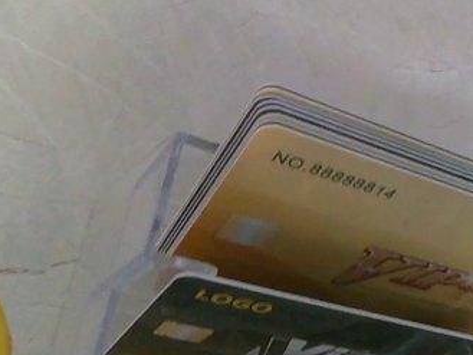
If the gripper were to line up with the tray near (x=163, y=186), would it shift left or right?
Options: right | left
left
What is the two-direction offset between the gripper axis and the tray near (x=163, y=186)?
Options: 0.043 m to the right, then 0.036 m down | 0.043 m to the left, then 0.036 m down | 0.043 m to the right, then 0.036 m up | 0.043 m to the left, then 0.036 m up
0.043 m to the left, then 0.036 m down
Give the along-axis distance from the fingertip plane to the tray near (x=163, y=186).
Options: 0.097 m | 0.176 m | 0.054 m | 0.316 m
0.097 m
